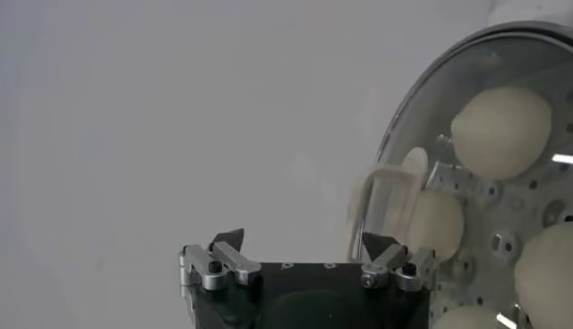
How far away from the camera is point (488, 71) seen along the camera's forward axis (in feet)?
0.798

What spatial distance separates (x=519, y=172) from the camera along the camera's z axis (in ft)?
0.791

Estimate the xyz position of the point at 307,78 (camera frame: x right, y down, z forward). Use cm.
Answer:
(3.3, -14.8, 49.6)

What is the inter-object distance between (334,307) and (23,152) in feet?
1.925

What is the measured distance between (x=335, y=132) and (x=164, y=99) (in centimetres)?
29.6

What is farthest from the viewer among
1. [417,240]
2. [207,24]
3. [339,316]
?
[207,24]

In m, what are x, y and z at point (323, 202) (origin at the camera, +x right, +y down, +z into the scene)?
(0.067, 0.069, 0.559)

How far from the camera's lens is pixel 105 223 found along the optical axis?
508 millimetres

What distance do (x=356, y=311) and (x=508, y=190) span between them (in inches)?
8.10

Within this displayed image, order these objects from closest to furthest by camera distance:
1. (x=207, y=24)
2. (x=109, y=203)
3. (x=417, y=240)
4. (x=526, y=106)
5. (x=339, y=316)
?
(x=339, y=316) < (x=526, y=106) < (x=417, y=240) < (x=207, y=24) < (x=109, y=203)

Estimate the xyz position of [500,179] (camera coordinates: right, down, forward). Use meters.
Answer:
(0.187, 0.012, 0.258)

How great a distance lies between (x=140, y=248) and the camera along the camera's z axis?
0.519 m

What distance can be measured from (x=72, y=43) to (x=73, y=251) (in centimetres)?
34.9

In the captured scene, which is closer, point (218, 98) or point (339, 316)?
point (339, 316)

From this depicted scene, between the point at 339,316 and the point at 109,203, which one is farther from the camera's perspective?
the point at 109,203

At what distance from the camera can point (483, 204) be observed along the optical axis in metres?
0.272

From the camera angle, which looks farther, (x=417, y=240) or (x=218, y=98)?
(x=218, y=98)

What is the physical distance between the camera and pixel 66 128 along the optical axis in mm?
483

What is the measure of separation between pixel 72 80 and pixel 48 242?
0.926ft

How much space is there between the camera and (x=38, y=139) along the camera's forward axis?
0.483m

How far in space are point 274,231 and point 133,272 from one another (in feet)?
0.859

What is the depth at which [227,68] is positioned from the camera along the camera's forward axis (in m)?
0.475

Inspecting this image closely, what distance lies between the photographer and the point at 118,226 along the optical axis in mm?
510
